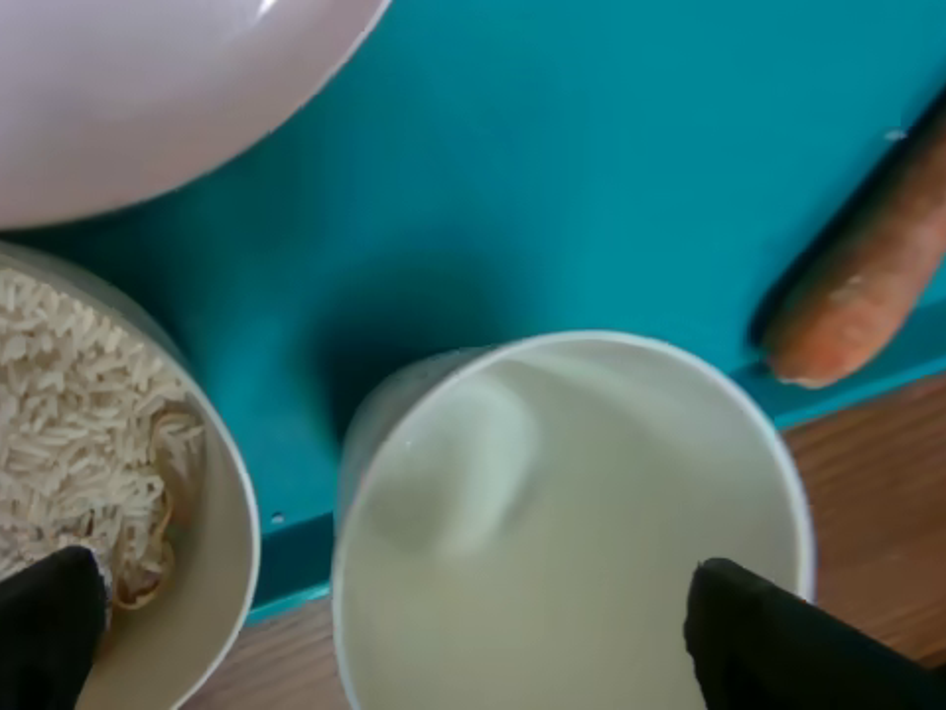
Does the cut-off bowl at (233, 543) have to shift right to be in line with the gripper, which stays put? Write 1 for yes and 0 for no.
Answer:
1
Could the fingertips reach the smooth white cup at (556, 492) by traveling at most 10 centimeters in a straight line? Write 1 for yes and 0 for no.
Answer:
1
